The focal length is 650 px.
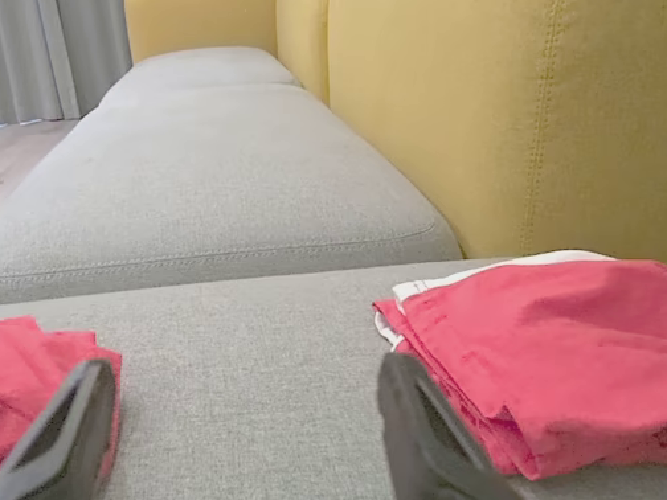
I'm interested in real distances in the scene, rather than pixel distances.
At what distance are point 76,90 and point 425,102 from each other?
314.2cm

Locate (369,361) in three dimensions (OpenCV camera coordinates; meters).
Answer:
(0.019, 0.061, 0.355)

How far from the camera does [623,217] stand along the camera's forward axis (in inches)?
25.83

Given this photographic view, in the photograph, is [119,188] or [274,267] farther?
[119,188]

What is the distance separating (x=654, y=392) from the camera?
268 mm

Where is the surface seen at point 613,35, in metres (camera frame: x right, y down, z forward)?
(0.228, -0.175, 0.597)

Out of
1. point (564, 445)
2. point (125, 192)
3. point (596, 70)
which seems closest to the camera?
point (564, 445)

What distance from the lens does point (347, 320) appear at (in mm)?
405

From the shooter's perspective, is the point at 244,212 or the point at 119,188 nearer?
the point at 244,212

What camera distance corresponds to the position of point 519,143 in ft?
2.156

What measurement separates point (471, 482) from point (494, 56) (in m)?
0.648

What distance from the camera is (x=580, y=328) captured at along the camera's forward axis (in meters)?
0.316

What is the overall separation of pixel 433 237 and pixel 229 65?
1.486 meters

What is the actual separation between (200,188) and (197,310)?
35.7cm

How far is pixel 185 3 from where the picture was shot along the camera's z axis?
8.979ft

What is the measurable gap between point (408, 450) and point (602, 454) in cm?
20.0

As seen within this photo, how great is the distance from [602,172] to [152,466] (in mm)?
514

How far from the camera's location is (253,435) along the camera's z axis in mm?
292

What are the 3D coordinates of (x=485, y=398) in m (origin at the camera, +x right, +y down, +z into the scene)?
(0.065, 0.064, 0.287)

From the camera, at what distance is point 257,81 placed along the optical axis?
67.47 inches

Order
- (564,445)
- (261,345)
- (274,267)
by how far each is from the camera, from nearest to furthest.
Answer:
1. (564,445)
2. (261,345)
3. (274,267)

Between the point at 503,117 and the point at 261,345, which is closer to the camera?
the point at 261,345

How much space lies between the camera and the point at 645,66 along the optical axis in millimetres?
608
